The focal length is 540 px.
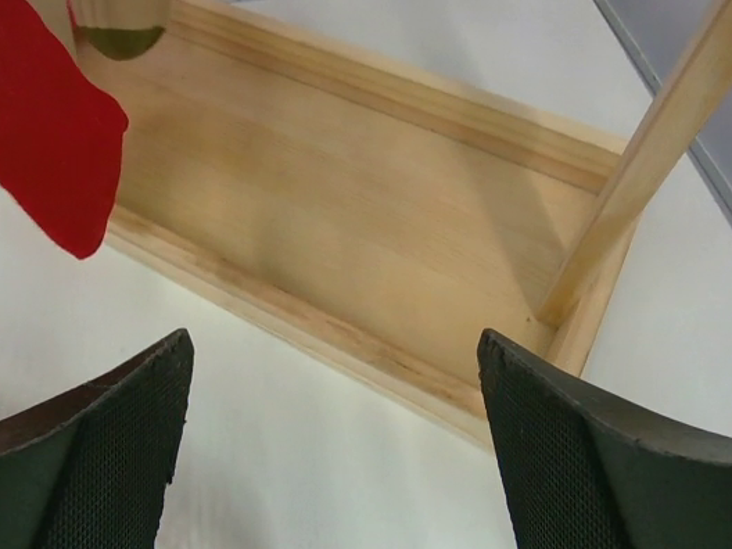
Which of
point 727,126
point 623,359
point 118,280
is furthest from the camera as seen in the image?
point 727,126

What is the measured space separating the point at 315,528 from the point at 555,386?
0.257m

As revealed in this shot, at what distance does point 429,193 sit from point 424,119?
7.0 cm

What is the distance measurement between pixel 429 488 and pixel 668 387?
17.0 centimetres

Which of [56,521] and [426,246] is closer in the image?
[56,521]

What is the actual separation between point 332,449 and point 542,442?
0.251 m

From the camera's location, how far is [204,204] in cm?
42.6

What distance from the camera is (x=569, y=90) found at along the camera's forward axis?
494 mm

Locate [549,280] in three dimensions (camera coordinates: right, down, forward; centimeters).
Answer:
(13.0, 0.4, 39.0)

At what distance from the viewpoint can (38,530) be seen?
7.2cm

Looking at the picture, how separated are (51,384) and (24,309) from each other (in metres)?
0.068

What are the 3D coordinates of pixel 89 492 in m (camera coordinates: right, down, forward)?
(-0.045, 0.036, 0.087)

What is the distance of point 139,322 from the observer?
1.249 feet

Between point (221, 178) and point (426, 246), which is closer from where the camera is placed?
point (426, 246)

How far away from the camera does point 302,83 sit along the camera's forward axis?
0.492 meters

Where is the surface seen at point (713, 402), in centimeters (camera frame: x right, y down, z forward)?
(22.1, 8.2, 35.4)

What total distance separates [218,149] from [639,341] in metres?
0.355

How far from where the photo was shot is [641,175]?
240mm

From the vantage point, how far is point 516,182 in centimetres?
43.4

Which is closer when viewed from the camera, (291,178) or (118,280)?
(118,280)

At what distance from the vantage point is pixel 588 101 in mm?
487

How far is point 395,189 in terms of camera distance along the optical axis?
432mm

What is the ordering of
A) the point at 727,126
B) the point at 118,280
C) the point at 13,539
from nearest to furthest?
the point at 13,539 < the point at 118,280 < the point at 727,126
